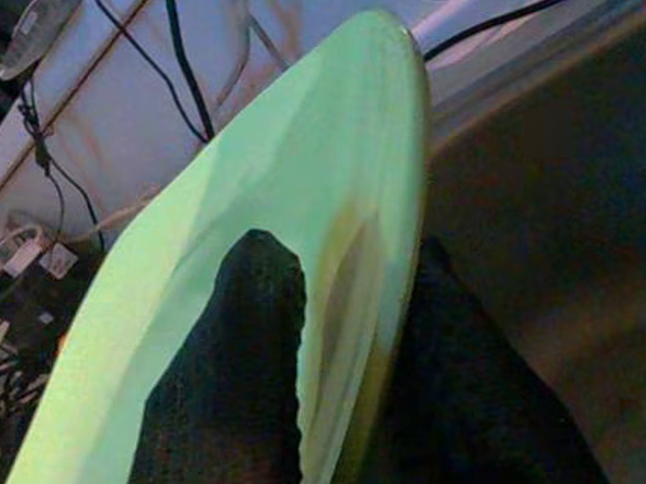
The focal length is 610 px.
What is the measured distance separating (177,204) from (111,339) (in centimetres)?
6.0

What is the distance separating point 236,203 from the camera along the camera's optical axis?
0.664ft

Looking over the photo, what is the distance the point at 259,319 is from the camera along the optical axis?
0.235ft

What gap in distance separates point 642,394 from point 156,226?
307 millimetres

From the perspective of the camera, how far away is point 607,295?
413mm

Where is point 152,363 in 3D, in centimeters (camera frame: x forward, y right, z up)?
(20.5, -5.9, -4.2)

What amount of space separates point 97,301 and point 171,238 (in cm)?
5.4

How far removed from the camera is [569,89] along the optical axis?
0.347 m

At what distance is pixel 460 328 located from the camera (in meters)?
0.071

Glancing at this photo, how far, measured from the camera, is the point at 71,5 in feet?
1.603

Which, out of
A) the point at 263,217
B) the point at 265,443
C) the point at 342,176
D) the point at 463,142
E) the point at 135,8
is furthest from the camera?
the point at 135,8

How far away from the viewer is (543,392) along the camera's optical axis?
67mm

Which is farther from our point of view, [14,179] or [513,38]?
[14,179]

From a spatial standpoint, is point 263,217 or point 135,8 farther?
point 135,8

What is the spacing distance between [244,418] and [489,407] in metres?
0.025

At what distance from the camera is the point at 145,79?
0.544 m

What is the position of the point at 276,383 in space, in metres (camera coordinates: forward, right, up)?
(0.065, -0.005, -0.015)

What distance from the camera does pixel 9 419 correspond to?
57.6 cm

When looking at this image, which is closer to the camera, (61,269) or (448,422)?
(448,422)

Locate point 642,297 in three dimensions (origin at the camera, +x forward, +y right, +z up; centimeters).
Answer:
(40.4, 20.5, -3.5)

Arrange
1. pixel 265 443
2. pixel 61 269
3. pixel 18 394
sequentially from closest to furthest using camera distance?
1. pixel 265 443
2. pixel 18 394
3. pixel 61 269

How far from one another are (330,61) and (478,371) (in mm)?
133

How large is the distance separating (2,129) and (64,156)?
7.5 cm
